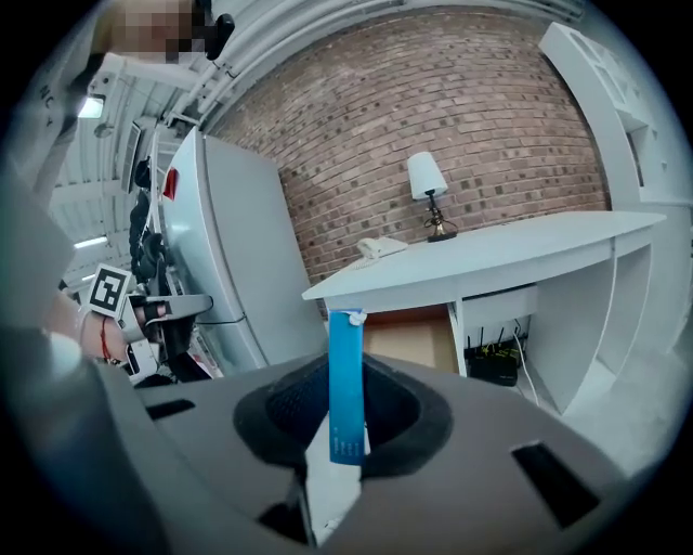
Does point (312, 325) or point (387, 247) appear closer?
point (387, 247)

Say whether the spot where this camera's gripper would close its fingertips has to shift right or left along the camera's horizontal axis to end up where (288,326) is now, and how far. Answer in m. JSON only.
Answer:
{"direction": "left", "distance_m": 0.276}

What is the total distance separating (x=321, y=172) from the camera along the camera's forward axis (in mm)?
859

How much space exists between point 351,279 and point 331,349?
0.317 m

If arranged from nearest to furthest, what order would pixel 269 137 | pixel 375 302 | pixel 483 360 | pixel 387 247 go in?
1. pixel 375 302
2. pixel 387 247
3. pixel 483 360
4. pixel 269 137

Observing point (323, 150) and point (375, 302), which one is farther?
point (323, 150)

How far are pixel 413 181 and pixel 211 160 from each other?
853 mm

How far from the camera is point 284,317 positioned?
750 millimetres

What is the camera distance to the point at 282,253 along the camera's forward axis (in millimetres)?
822

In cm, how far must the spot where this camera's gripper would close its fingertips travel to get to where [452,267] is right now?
26.8

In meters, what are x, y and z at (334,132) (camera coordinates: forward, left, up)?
(0.766, 0.069, 0.816)

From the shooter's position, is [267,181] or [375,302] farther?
[267,181]

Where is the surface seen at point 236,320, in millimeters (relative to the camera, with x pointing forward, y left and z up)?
(513, 394, -165)

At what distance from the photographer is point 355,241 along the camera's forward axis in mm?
903

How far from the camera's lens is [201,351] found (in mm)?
710

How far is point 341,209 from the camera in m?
0.880

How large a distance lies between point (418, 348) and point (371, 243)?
423 mm

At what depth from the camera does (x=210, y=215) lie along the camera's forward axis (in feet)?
1.570

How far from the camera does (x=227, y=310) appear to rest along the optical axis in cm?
50.7

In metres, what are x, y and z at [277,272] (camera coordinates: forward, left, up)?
(0.770, 0.337, 0.009)

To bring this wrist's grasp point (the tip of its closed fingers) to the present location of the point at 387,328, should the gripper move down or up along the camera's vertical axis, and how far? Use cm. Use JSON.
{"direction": "down", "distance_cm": 11.8}

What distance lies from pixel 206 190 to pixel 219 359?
0.823 metres

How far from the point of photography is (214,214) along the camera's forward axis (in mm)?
495

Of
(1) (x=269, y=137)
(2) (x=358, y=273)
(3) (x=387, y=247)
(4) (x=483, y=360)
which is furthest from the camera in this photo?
(1) (x=269, y=137)

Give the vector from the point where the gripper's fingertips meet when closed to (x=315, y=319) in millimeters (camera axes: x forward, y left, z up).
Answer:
(872, 181, -223)

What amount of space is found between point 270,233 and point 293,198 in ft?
1.135

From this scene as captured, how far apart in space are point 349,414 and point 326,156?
1.073 m
